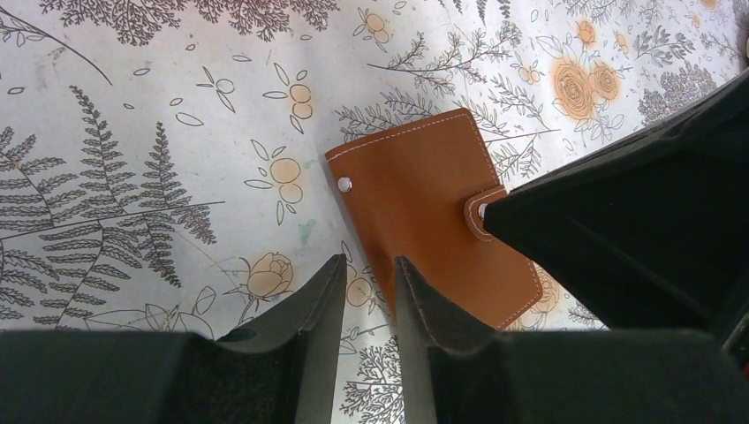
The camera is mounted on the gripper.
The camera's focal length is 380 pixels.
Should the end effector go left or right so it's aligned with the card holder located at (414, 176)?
right
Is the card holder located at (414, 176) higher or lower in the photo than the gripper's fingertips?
higher
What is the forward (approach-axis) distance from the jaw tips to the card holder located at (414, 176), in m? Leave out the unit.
0.040
